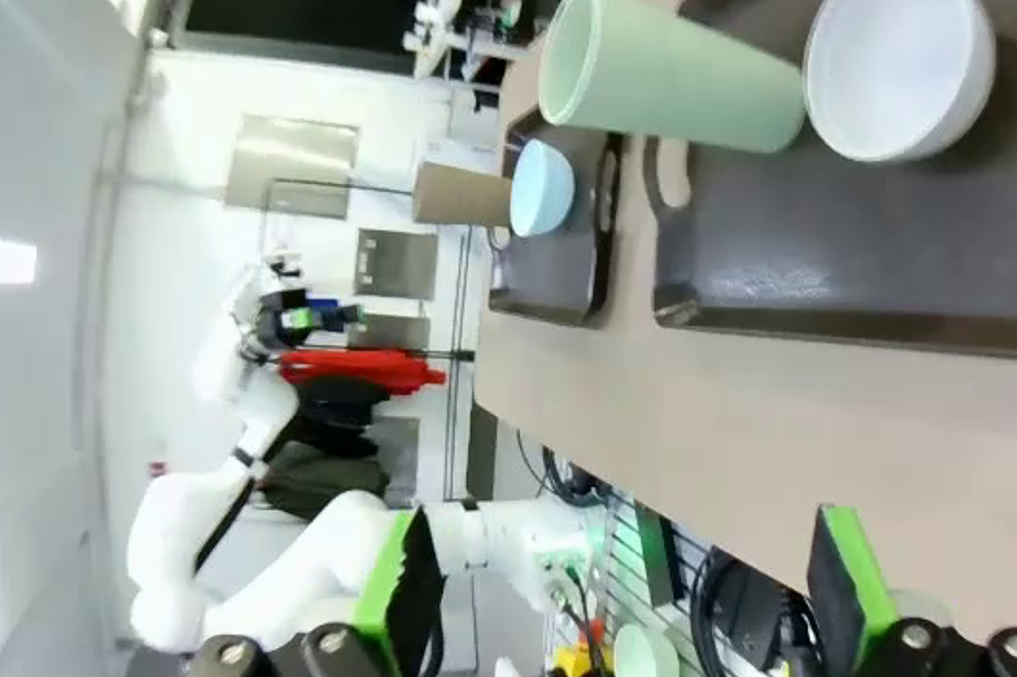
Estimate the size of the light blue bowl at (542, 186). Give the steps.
Real size ≈ 10.2 cm
Edge pixels: (543, 142), (543, 233)
Size in pixels = 233 - 142 = 91 px
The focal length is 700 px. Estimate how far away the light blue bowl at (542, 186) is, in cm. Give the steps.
Depth = focal length * real size / size in pixels = 700 * 10.2 / 91 = 78.5 cm
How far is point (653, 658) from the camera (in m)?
0.760
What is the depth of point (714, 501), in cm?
51.4
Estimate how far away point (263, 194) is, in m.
4.042
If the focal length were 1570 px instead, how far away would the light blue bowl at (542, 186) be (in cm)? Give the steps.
Depth = focal length * real size / size in pixels = 1570 * 10.2 / 91 = 176.0 cm
